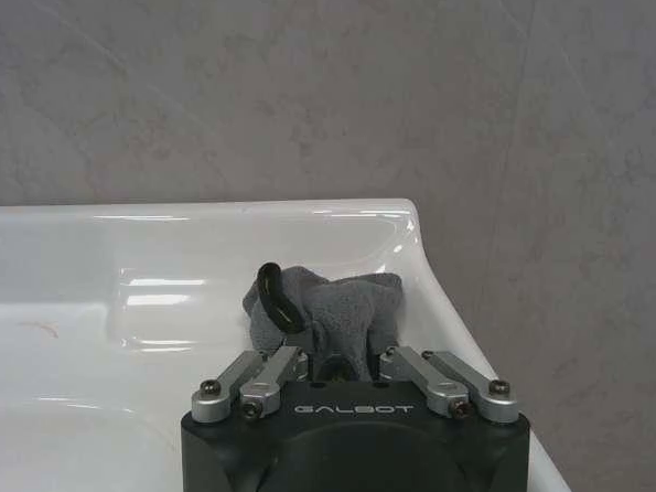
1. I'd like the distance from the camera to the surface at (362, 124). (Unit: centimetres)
30.6 cm
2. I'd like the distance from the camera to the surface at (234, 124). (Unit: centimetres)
29.5 cm
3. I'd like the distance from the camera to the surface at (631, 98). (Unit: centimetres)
31.6 cm
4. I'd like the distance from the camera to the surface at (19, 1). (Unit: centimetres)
25.0 cm
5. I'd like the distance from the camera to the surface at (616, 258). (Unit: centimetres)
38.6 cm
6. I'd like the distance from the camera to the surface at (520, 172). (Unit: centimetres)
33.7 cm
